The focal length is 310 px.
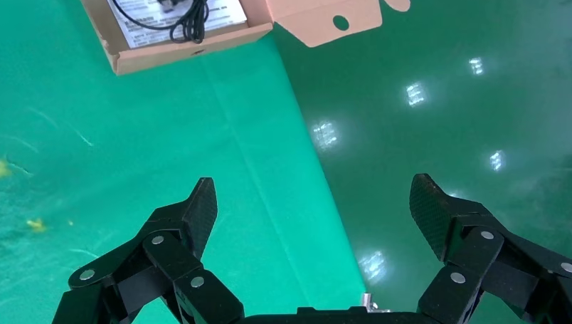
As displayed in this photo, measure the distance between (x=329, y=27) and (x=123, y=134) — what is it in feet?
0.896

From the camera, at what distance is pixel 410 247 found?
546mm

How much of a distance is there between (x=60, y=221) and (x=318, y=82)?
355 mm

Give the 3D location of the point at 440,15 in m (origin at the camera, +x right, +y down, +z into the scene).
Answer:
(0.298, -0.282, 0.592)

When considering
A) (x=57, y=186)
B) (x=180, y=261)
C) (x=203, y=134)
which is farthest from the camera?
(x=203, y=134)

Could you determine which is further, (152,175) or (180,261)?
(152,175)

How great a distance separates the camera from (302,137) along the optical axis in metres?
0.444

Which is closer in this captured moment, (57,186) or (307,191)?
(57,186)

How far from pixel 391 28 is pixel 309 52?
0.181 meters

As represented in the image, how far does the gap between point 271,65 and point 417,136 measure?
303 mm

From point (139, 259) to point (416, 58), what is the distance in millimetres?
586

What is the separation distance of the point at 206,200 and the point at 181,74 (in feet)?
0.893

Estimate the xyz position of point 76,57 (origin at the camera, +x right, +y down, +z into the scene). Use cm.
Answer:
(-20.8, -10.4, 31.3)

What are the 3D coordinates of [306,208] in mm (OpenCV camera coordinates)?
(29, 66, 442)

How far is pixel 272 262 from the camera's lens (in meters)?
0.410

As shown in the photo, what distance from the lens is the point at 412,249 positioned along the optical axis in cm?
55.0

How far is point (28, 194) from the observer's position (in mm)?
290

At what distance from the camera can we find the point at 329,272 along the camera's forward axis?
0.457 m

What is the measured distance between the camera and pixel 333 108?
1.544ft

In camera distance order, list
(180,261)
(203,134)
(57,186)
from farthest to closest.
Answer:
1. (203,134)
2. (57,186)
3. (180,261)

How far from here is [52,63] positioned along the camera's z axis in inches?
11.94

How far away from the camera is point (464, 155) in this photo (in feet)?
2.051
